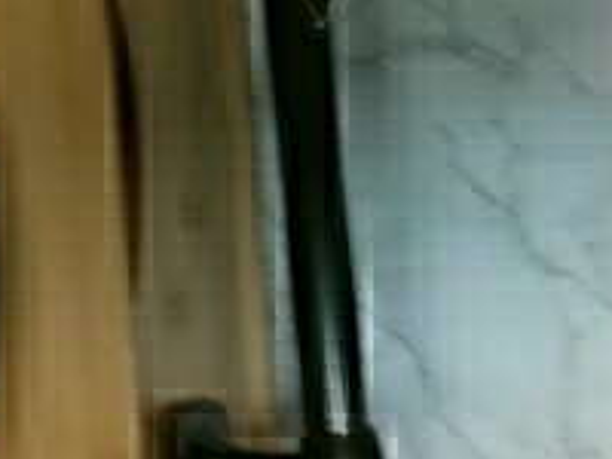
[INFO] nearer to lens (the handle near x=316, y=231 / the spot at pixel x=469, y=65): handle near x=316, y=231
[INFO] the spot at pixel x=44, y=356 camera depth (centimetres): 27.2
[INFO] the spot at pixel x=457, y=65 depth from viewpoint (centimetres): 37.6
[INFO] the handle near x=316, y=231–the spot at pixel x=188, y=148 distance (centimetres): 6.3
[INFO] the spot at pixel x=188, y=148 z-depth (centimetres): 33.0
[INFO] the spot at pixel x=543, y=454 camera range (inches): 14.1
